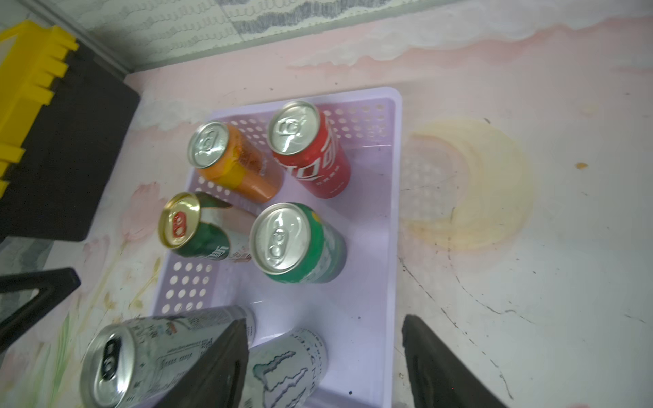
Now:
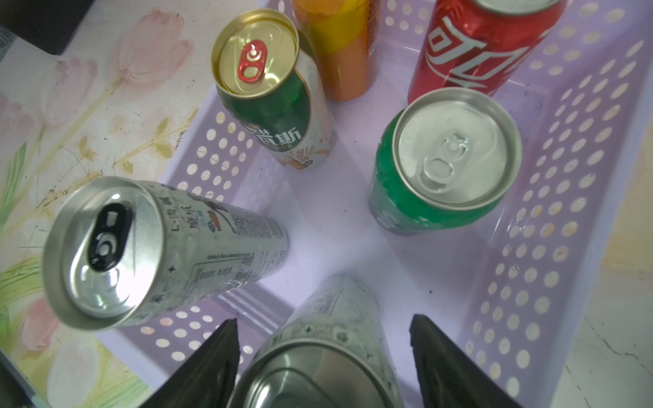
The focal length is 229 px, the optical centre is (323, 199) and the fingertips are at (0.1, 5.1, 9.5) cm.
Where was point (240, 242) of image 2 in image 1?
[196, 334]
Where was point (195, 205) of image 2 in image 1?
[157, 323]
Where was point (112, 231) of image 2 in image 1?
[111, 355]
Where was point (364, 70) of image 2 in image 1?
[266, 182]
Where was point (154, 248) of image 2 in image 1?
[131, 356]
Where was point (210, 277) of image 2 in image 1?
[173, 363]
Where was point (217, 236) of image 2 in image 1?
[173, 337]
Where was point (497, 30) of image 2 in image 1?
[295, 160]
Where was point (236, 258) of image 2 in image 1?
[194, 346]
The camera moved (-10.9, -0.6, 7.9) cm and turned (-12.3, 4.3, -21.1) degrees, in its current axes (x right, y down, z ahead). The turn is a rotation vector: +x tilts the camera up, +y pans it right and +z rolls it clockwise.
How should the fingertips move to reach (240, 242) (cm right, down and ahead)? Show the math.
In image 1: (196, 334)
Lens distortion: small
Corrected for the turn = (196, 334) rotated by (12.3, -4.3, 21.1) degrees = (152, 226)
Disparity in x = 152 - 240 = -88 px
Pixels from centre = 152 - 323 = -171 px
Depth = (focal length · move right - pixels from centre · move ahead) / disparity = (229 · (-10.9) - (-171) · 7.9) / (-88) = (-2496.1 - (-1350.9)) / (-88) = -1145.2 / (-88) = 13.0 cm
Right of the camera ≈ -4.7 cm
Down from the camera ≈ 2.3 cm
From the fingertips = (right, down, depth) - fingertips = (-4.7, 2.3, 13.0) - (0.1, 5.1, 9.5) = (-4.8, -2.8, 3.5) cm
If I closed now, would that point be between the fingertips? no
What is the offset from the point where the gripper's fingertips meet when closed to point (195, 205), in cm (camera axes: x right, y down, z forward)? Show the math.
In image 1: (157, 323)
Lens distortion: small
Corrected for the turn = (157, 323) rotated by (12.3, -4.3, 21.1) degrees = (115, 203)
Disparity in x = 115 - 195 = -80 px
Pixels from centre = 115 - 323 = -208 px
Depth = (focal length · move right - pixels from centre · move ahead) / disparity = (229 · (-10.9) - (-208) · 7.9) / (-80) = (-2496.1 - (-1643.2)) / (-80) = -852.9 / (-80) = 10.7 cm
Right of the camera = (x - centre x) · depth / focal length = (195 - 323) · 10.7 / 229 = -6.0 cm
Down from the camera = (y - centre y) · depth / focal length = (205 - 199) · 10.7 / 229 = 0.3 cm
From the fingertips = (right, down, depth) - fingertips = (-6.0, 0.3, 10.7) - (0.1, 5.1, 9.5) = (-6.1, -4.8, 1.2) cm
If I closed now, would that point be between the fingertips? no
